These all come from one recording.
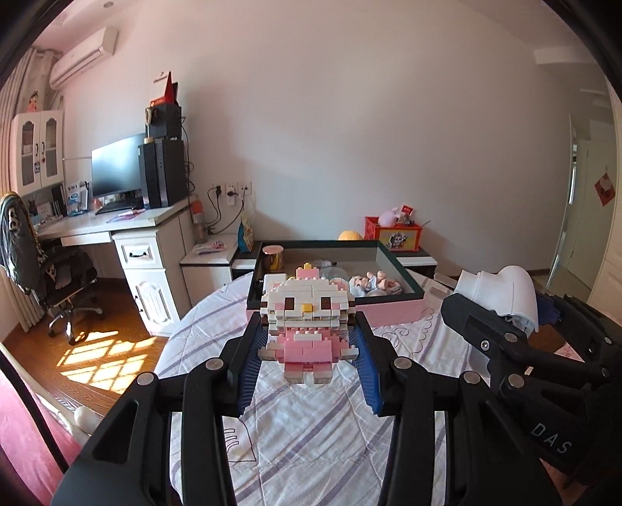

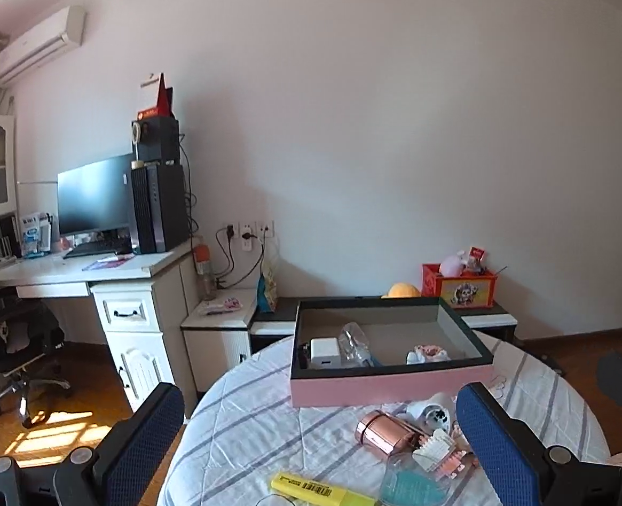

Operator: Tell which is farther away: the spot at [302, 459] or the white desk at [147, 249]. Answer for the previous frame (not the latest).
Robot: the white desk at [147, 249]
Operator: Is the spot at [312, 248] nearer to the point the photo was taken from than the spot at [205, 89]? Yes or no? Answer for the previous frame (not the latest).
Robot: yes
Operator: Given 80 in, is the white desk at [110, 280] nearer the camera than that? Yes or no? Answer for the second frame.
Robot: yes
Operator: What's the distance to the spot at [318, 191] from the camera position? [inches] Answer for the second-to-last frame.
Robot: 57.1 in
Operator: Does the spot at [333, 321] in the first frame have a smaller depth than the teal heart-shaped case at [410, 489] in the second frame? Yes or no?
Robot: yes
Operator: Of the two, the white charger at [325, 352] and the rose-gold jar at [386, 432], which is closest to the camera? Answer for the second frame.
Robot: the rose-gold jar
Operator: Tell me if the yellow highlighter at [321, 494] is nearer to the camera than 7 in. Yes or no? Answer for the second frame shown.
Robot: no
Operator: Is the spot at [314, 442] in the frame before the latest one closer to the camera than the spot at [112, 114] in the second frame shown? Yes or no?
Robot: yes
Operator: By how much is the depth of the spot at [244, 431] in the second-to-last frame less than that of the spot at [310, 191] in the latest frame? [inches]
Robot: 52.3 in
